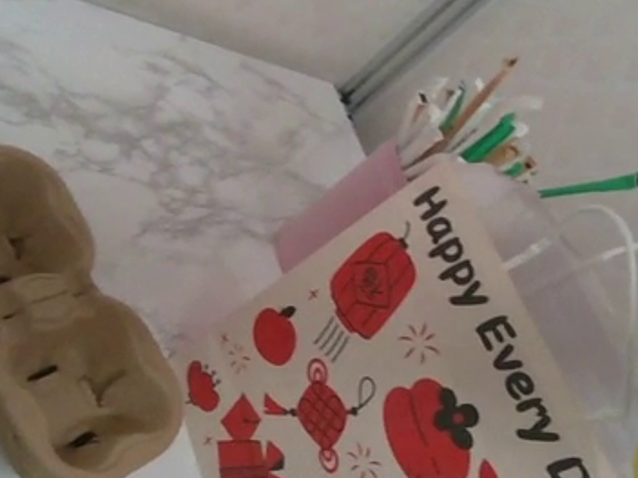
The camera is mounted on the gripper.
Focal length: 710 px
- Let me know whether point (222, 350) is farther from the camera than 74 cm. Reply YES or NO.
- NO.
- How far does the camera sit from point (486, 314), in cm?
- Roughly 35.8 cm.
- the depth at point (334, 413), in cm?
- Looks like 41.6 cm.
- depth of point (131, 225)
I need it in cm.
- Looks like 56.5 cm.
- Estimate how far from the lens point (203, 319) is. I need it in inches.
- Depth: 22.4 in.
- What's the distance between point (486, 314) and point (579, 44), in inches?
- Straight line: 22.1 in.
